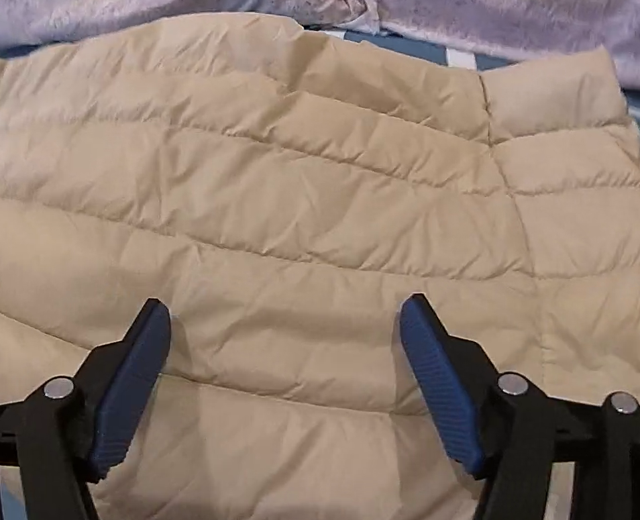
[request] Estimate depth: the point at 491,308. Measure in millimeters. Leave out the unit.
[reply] 132
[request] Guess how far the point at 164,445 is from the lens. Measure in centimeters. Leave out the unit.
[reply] 10.5
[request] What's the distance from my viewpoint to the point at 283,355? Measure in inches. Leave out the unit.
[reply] 4.8
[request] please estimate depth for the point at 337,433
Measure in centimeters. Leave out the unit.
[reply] 11.3
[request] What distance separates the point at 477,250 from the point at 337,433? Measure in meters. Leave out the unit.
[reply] 0.080
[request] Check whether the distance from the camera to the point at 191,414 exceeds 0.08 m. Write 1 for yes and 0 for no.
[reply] 1
